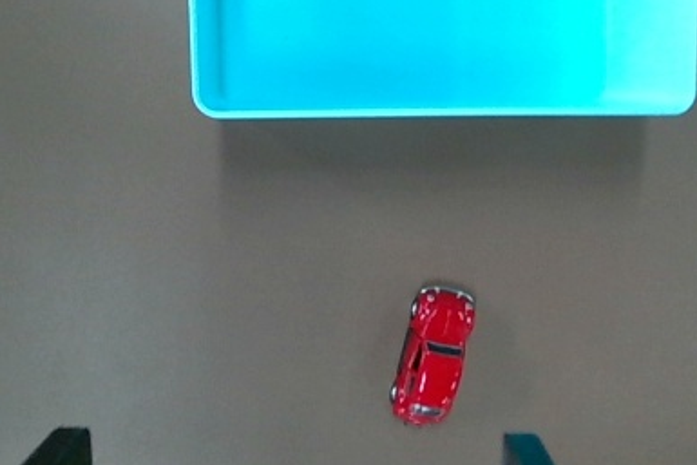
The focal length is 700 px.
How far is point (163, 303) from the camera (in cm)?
50.4
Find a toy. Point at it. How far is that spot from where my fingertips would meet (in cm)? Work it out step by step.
Where the fingertips would meet: at (304, 449), depth ≈ 16.4 cm
Toy: at (428, 377), depth ≈ 51.0 cm
Ahead = object depth − fingertip depth = 51.0 − 16.4 = 34.6 cm
Right of the fingertips ≈ 6.7 cm
Down from the fingertips ≈ 7.3 cm
Straight-line distance = √(ahead² + right² + down²) = √(34.6² + 6.7² + 7.3²) = 36.0 cm
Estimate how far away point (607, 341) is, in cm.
56.4
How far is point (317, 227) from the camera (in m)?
0.52
